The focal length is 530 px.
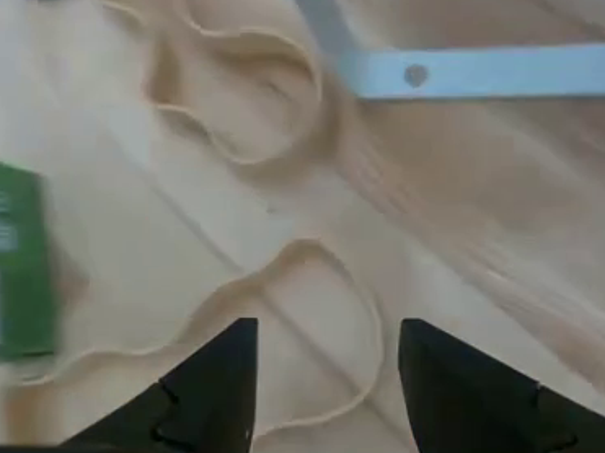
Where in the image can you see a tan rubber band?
(295, 336)

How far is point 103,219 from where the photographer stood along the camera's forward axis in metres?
0.194

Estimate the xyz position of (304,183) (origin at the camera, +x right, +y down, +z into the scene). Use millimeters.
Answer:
(0, -14, 172)

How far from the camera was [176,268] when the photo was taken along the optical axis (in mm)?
181

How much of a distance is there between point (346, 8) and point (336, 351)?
111 mm

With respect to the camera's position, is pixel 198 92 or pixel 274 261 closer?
pixel 274 261

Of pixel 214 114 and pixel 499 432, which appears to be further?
pixel 214 114

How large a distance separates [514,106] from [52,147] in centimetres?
16.8

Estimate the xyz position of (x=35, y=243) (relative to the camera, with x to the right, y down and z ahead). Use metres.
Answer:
(-0.097, 0.006, 0.188)

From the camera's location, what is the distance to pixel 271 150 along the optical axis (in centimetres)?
17.7

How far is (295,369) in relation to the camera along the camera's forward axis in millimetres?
162

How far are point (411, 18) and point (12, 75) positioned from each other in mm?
165

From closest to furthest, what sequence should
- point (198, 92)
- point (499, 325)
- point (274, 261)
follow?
point (499, 325), point (274, 261), point (198, 92)

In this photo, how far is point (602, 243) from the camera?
14.3cm

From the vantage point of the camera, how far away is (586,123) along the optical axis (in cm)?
15.0

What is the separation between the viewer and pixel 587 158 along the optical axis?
0.148 meters

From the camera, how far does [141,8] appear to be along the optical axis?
0.205m

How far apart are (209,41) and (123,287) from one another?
0.094 metres
